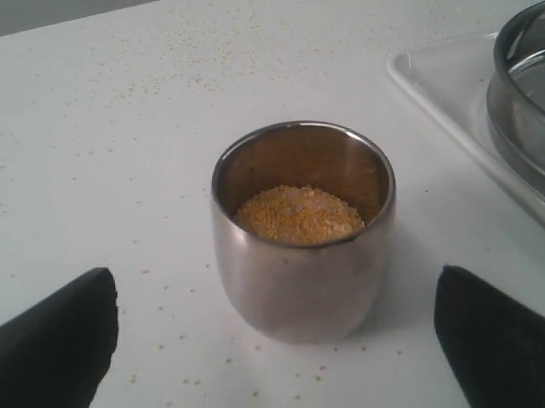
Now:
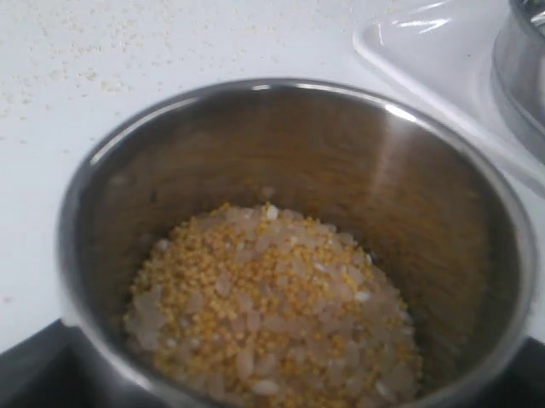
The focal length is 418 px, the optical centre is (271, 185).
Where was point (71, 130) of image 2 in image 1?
[182, 114]
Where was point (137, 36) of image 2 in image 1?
[231, 53]
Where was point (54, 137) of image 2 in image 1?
[171, 117]
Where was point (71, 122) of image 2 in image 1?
[183, 109]
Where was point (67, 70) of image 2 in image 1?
[183, 74]
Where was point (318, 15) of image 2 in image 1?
[369, 43]
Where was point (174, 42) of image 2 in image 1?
[256, 59]
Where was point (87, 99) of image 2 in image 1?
[194, 94]
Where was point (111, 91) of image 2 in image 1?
[209, 90]
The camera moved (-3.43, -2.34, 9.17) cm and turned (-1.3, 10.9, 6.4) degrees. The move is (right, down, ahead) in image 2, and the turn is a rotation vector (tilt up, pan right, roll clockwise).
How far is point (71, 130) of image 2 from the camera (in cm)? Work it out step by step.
Match in image 1: (182, 114)
Lens distortion: small
Corrected for the turn = (182, 114) rotated by (1.3, -10.9, -6.4) degrees = (85, 115)
Disparity in y = 115 − 130 = -15 px
Pixels from centre = 115 − 185 = -70 px
Depth = (focal length × move down − pixels from centre × move ahead) / disparity = (418 × (-2.34) − (-70) × 9.17) / (-15) = (-978.12 − (-641.9)) / (-15) = -336.22 / (-15) = 22.4 cm
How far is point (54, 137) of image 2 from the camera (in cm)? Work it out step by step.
Match in image 1: (171, 117)
Lens distortion: small
Corrected for the turn = (171, 117) rotated by (1.3, -10.9, -6.4) degrees = (73, 119)
Disparity in x = 73 − 54 = 19 px
Pixels from centre = 73 − 271 = -198 px
Depth = (focal length × move right − pixels from centre × move ahead) / disparity = (418 × (-3.43) − (-198) × 9.17) / 19 = (-1433.74 − (-1815.66)) / 19 = 381.92 / 19 = 20.1 cm
